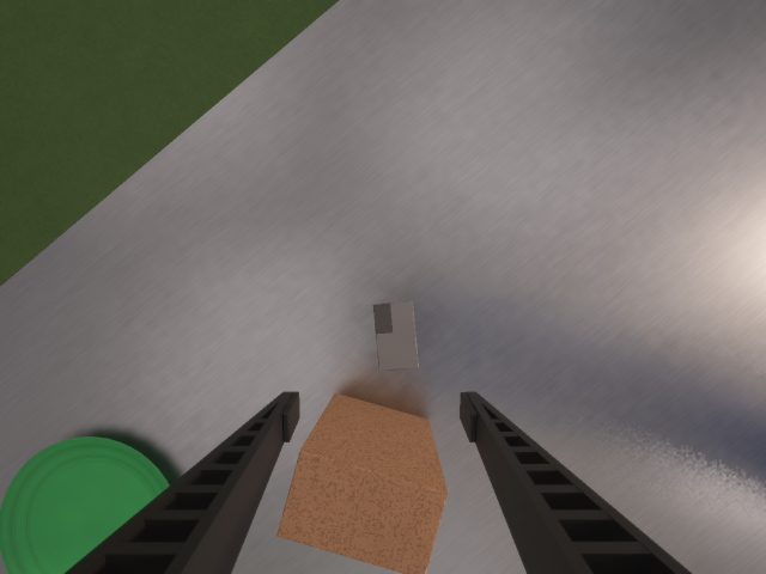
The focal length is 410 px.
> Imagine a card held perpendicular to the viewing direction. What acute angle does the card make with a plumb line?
about 88 degrees
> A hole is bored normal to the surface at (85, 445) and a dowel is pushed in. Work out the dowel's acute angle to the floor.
about 67 degrees
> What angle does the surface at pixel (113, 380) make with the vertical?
about 90 degrees
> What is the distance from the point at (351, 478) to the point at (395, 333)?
about 14 centimetres
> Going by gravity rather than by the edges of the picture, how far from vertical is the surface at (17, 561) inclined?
about 67 degrees
